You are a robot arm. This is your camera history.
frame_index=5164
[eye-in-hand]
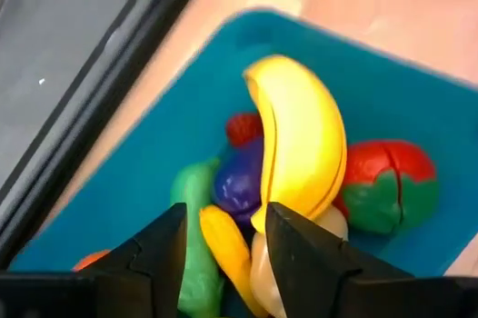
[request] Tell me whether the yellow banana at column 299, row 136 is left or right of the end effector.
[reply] right
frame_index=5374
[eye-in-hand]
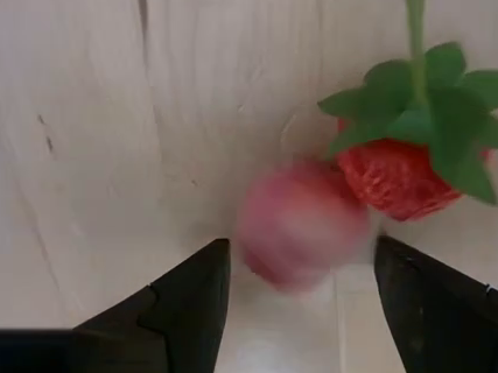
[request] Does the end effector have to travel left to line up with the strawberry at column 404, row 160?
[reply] No
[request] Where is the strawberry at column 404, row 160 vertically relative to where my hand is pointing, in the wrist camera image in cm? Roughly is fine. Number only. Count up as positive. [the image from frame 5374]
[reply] 4
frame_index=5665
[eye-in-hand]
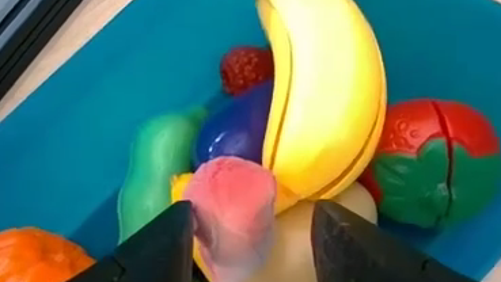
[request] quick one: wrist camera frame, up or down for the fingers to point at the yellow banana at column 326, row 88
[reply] up
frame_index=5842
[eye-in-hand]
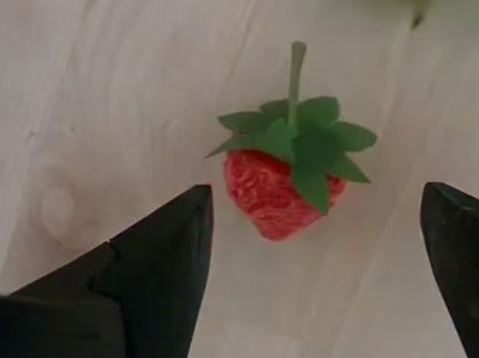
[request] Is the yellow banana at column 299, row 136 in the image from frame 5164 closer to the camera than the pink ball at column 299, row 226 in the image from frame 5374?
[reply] No
